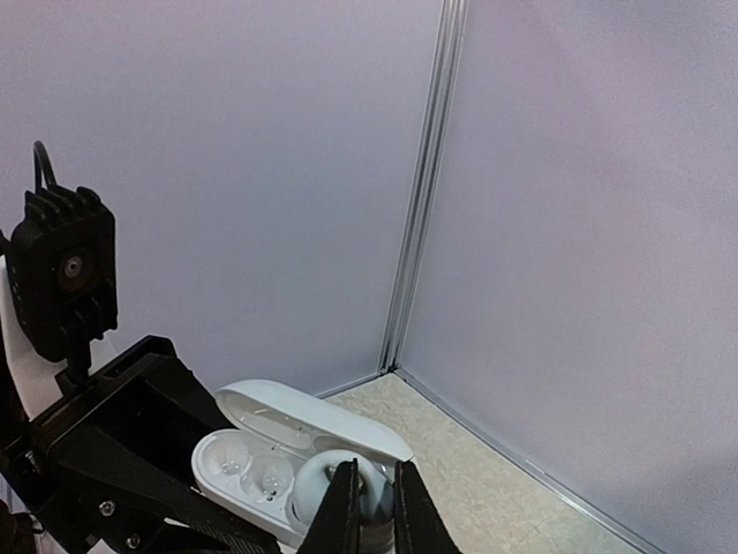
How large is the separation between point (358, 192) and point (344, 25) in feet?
0.890

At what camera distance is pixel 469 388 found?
0.709 metres

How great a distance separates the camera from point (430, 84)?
2.131 ft

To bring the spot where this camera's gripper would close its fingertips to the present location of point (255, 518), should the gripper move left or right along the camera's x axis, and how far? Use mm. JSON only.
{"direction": "left", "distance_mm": 34}

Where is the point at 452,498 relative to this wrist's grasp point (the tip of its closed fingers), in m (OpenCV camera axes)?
(0.122, 0.282, 0.427)

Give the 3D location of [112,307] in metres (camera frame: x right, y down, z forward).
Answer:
(-0.090, 0.011, 0.117)

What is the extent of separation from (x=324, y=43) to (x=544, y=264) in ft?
1.524

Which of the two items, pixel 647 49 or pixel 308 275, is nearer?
pixel 647 49

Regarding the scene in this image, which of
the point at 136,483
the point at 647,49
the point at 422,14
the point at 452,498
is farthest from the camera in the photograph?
the point at 422,14

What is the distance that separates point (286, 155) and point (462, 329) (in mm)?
432

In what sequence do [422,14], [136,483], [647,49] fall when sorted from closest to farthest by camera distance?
[136,483] < [647,49] < [422,14]

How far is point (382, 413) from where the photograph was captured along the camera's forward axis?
689 millimetres

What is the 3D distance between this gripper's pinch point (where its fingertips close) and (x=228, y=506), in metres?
0.046

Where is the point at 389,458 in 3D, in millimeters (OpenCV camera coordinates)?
(5, 49, 99)

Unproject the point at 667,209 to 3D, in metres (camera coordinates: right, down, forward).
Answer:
(0.387, -0.086, 0.408)

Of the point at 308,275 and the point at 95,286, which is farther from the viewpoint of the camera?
the point at 308,275

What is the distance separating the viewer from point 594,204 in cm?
49.1

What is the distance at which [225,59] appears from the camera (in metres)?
0.419

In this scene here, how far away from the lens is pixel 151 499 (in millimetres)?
93

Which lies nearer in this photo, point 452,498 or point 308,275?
point 452,498

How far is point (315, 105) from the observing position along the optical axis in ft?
1.738

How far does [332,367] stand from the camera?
0.758m

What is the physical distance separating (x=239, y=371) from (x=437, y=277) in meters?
0.397

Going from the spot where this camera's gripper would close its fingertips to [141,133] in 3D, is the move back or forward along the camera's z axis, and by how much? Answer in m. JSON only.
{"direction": "forward", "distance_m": 0.298}

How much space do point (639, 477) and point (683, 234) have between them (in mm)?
370

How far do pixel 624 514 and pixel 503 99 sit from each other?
2.342 feet

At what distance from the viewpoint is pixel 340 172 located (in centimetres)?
60.6
